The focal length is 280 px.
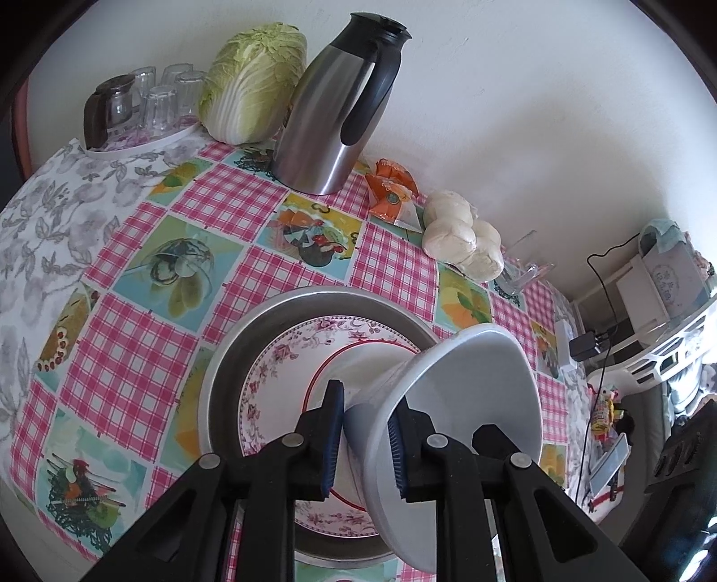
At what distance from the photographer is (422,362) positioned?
3.46 inches

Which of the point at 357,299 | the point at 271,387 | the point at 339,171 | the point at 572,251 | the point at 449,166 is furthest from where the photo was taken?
the point at 572,251

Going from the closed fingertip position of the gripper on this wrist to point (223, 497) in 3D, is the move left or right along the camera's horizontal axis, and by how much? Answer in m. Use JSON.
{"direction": "left", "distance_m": 0.039}

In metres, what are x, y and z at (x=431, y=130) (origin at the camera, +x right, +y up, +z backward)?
(0.131, 0.357, -0.431)

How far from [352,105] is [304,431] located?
0.344 meters

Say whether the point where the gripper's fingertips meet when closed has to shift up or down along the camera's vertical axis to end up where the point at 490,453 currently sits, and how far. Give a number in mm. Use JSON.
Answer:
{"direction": "down", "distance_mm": 43}

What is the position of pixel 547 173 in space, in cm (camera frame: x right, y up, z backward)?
(39.7, 30.5, -43.4)

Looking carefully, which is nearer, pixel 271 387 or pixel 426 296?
pixel 271 387

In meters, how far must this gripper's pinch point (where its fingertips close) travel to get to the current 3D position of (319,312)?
0.112

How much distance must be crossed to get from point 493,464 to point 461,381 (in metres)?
0.082

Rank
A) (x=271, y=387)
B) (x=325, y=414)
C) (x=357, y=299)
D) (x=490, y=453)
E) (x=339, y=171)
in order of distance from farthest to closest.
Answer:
(x=339, y=171) > (x=357, y=299) > (x=271, y=387) > (x=490, y=453) > (x=325, y=414)

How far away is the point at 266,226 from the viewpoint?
0.309 meters

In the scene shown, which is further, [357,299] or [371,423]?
[357,299]

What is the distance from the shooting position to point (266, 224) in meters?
0.310

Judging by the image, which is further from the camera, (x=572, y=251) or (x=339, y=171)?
(x=572, y=251)

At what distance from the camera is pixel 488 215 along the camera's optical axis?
57.1 cm

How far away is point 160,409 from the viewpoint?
179 mm

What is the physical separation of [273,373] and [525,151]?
1.930 feet

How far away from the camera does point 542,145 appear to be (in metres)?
0.387

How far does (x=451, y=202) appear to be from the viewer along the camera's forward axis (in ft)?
1.321

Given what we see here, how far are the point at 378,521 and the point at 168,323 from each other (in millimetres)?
244

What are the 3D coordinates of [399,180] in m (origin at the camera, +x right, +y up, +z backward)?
(0.063, 0.235, -0.436)

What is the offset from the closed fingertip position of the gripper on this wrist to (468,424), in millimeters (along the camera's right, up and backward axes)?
(67, -34, -24)

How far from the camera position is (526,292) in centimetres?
53.6

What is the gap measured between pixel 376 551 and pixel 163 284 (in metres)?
0.306

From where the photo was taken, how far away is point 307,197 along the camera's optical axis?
1.216ft
